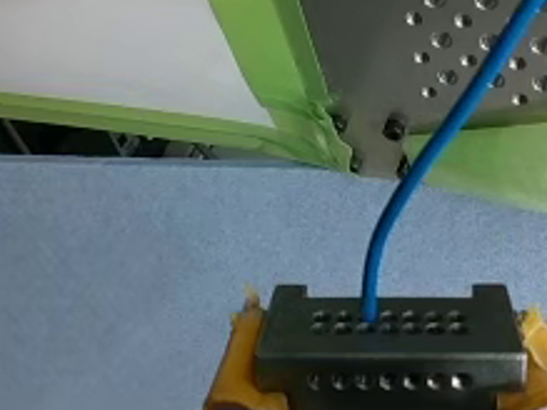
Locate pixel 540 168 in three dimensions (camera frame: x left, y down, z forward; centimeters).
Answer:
(-11.9, -1.7, 32.5)

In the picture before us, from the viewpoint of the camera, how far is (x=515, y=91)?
12.19 inches

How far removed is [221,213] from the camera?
46.9 cm

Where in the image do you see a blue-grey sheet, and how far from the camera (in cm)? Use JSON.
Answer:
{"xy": [93, 251], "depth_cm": 53.2}

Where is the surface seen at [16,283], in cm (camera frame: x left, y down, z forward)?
(18.7, 5.9, 58.5)

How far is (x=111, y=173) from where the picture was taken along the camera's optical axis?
1.556 ft

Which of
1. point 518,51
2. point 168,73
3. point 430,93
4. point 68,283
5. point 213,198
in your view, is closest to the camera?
point 518,51

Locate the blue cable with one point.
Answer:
(468, 101)

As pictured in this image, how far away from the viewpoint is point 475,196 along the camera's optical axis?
371 mm

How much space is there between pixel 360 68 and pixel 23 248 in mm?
313

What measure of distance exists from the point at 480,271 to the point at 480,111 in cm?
14.1

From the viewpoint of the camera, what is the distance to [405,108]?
13.62 inches

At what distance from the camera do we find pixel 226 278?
0.51 m

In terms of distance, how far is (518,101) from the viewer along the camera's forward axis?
316mm

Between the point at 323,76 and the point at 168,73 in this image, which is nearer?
the point at 323,76

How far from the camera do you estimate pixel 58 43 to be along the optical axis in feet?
1.39

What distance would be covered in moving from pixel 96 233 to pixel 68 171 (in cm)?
5.3

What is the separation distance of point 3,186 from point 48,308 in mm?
126

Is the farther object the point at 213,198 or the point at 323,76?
the point at 213,198
